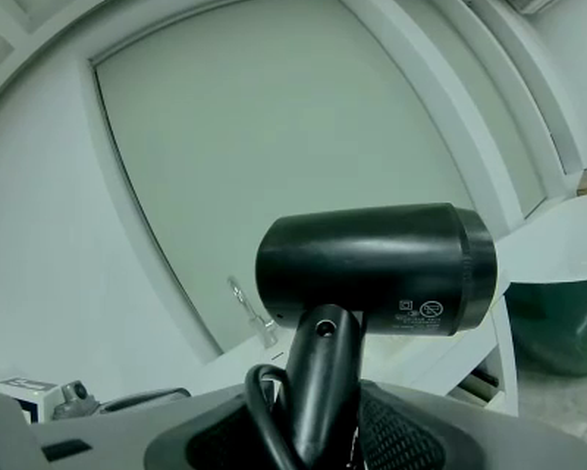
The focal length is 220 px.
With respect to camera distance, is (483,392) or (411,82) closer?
(483,392)

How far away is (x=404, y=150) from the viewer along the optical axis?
1.054 meters

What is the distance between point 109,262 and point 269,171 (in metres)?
0.716

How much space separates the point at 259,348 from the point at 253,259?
36.3cm

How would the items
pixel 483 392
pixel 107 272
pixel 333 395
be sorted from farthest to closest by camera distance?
1. pixel 107 272
2. pixel 483 392
3. pixel 333 395

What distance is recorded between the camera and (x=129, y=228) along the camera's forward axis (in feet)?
2.506

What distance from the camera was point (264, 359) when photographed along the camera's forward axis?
0.627 metres

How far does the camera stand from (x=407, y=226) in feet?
0.339

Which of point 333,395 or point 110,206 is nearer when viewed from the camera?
point 333,395

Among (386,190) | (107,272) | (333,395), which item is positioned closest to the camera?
(333,395)

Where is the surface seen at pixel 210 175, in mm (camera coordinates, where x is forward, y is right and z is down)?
(928, -352, -257)

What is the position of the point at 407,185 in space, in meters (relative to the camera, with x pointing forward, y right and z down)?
(1.032, 0.561, -0.260)

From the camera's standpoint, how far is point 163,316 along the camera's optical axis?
0.688 m

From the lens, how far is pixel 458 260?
0.088 metres

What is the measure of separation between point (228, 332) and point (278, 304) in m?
0.875

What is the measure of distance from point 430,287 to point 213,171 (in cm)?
98.0

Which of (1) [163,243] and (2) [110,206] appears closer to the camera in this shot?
(2) [110,206]

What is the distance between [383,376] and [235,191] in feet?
2.803

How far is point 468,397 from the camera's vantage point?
0.419 meters

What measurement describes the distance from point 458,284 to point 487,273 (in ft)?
0.061

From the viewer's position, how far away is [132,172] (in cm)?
89.5

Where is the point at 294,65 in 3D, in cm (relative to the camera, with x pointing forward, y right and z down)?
(103.9, -1.0, -88.0)

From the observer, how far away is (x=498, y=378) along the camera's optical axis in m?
0.333
